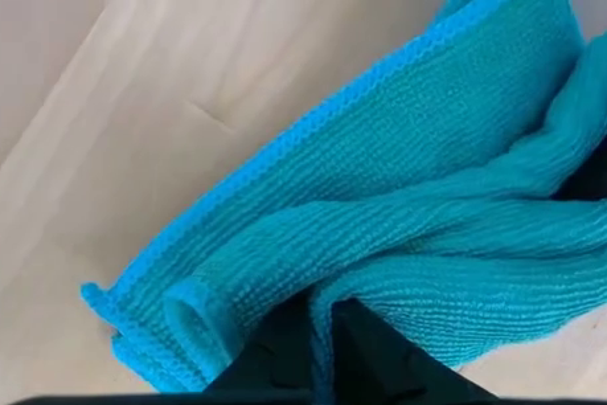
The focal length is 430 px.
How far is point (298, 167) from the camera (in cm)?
11.1
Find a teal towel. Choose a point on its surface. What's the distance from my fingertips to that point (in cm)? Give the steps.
Where the fingertips would meet: pixel (319, 317), depth ≈ 11.0 cm
Teal towel: pixel (389, 211), depth ≈ 11.0 cm
Forward = object depth − fingertip depth = 11.0 − 11.0 = 0.0 cm
Right of the fingertips ≈ 1.8 cm
Down from the fingertips ≈ -2.7 cm
Straight-line distance = √(forward² + right² + down²) = √(0.0² + 1.8² + (-2.7)²) = 3.2 cm
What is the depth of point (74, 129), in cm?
9.9
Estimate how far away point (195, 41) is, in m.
0.101
